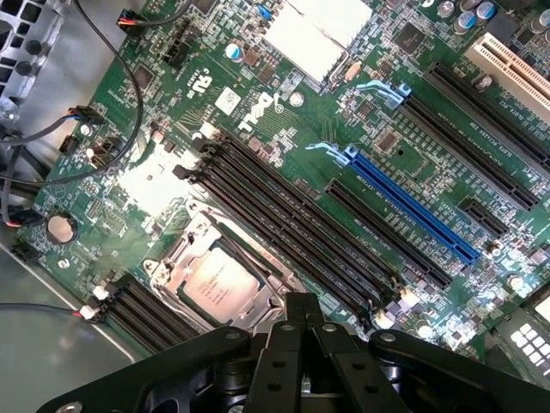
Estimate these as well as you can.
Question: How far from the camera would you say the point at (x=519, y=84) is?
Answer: Roughly 0.162 metres.

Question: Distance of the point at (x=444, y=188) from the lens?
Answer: Close to 0.191 metres.

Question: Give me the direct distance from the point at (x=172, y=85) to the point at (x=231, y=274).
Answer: About 0.124 metres apart.

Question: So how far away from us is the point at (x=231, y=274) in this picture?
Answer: The camera is 0.218 metres from the point at (x=231, y=274).

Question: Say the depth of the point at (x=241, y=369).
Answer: Roughly 0.097 metres from the viewpoint.

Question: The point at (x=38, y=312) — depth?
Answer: The depth is 0.229 metres.

